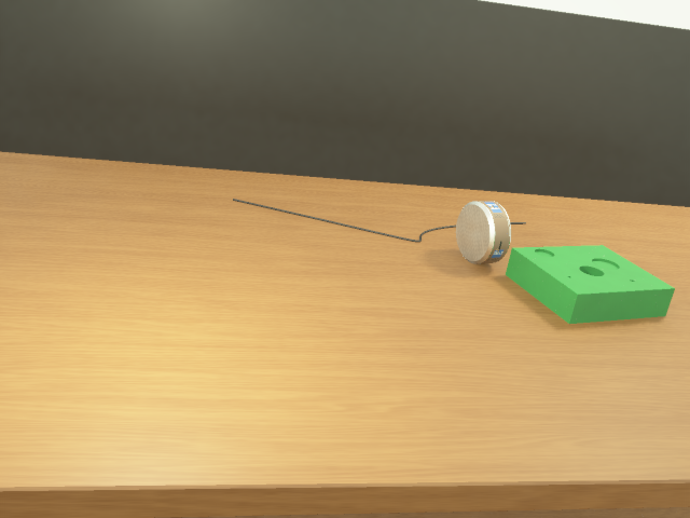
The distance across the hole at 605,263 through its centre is 3.6 centimeters.
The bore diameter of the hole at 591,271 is 3.1 centimeters.
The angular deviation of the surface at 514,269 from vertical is 0°.
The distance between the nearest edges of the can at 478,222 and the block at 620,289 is 0.5 centimeters.
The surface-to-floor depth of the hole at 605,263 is 0.4 centimeters.
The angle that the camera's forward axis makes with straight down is 67°.
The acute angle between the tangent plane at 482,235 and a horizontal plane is 90°.
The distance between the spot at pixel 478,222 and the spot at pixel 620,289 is 20.1 centimeters.
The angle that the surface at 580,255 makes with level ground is 0°.
